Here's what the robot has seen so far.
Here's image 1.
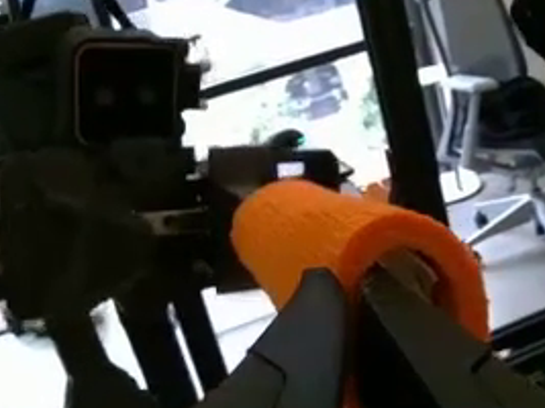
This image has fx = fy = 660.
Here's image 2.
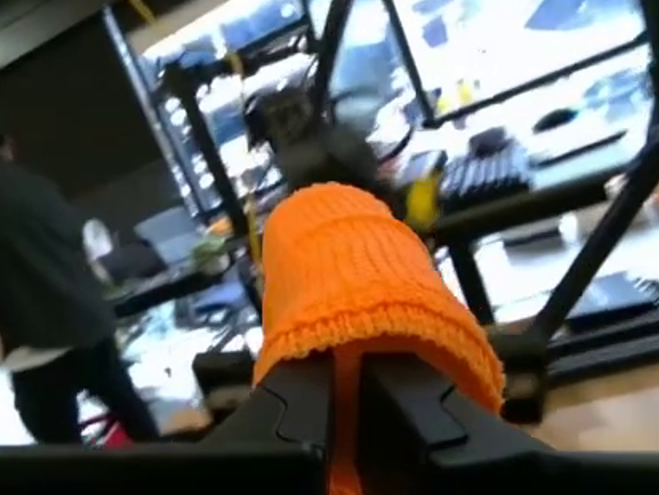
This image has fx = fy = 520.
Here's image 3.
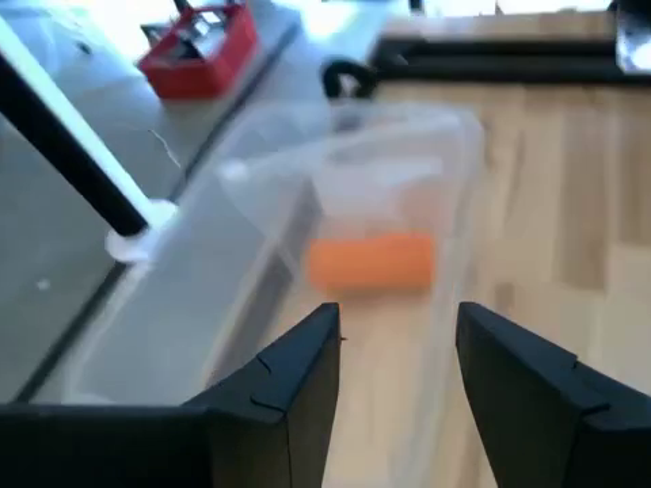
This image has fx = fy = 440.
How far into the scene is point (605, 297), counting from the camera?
34.1 centimetres.
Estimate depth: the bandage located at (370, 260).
38.4 centimetres.
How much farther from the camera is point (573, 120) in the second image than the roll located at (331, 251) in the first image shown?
108.7 centimetres.
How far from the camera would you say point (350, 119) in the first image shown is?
351.8 centimetres.
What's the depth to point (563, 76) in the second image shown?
303.8 centimetres.
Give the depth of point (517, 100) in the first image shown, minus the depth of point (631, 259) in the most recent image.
193.9 centimetres.
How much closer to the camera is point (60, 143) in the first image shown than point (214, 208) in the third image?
6.3 centimetres.
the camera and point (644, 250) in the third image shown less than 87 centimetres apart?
Yes.
